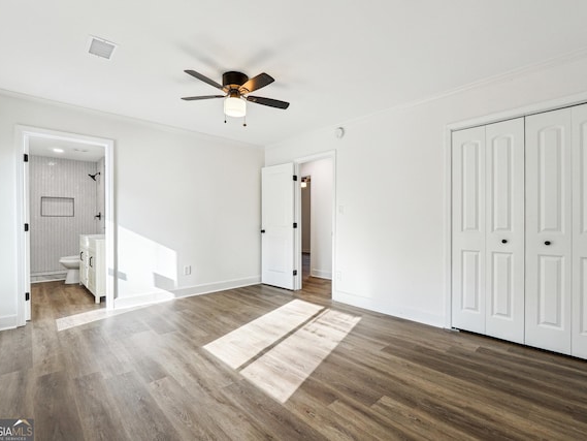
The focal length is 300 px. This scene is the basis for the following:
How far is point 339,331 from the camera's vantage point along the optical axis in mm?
3223

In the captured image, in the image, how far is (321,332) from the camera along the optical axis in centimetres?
319

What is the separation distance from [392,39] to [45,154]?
6.59m

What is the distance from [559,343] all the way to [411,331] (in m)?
1.22

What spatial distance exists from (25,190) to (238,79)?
2757mm

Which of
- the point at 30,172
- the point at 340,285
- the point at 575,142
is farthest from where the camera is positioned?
the point at 30,172

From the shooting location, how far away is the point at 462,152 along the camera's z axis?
3.15 m

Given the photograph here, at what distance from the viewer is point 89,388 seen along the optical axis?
213 cm

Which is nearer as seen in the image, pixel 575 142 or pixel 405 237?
pixel 575 142

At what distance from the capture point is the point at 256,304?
13.9ft

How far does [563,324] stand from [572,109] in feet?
6.00

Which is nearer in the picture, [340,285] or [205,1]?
[205,1]

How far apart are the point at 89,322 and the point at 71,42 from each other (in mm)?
2845

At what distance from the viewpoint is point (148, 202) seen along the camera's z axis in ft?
14.2

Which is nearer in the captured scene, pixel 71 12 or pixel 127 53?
pixel 71 12

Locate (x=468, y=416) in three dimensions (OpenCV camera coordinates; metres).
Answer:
(1.05, 1.17, 1.79)

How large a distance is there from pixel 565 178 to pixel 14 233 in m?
5.43

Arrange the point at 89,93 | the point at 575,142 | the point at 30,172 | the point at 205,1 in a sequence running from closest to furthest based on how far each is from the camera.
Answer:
the point at 205,1 < the point at 575,142 < the point at 89,93 < the point at 30,172

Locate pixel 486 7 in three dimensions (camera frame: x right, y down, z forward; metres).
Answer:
(1.27, -1.40, 1.97)

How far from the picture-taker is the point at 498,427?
1.70 metres

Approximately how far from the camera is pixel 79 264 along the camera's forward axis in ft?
18.0

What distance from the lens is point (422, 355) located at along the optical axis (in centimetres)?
262

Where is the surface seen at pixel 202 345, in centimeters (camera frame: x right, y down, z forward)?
(-85, 117, 287)
